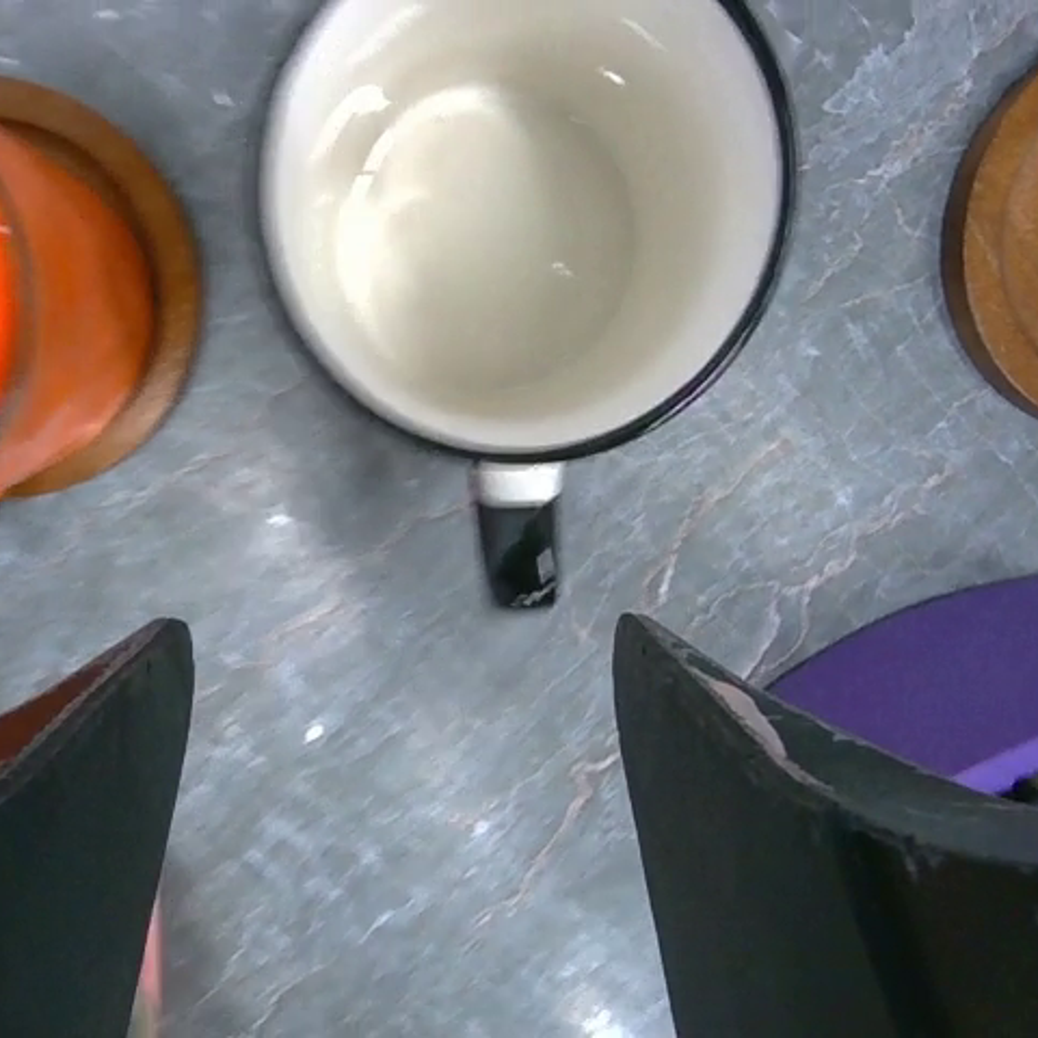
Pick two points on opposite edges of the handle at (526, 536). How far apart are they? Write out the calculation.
Real size ≈ 1.4 cm
Edges: (478, 536), (556, 536)
Apparent size = 556 - 478 = 78 px
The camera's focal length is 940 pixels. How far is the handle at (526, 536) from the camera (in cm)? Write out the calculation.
Distance = focal length · real size / apparent size = 940 · 1.4 / 78 = 16.9 cm
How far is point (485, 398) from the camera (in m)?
0.158
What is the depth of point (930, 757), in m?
0.216
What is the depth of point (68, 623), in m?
0.274
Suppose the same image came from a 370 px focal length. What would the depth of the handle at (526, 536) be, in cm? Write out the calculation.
Distance = focal length · real size / apparent size = 370 · 1.4 / 78 = 6.6 cm
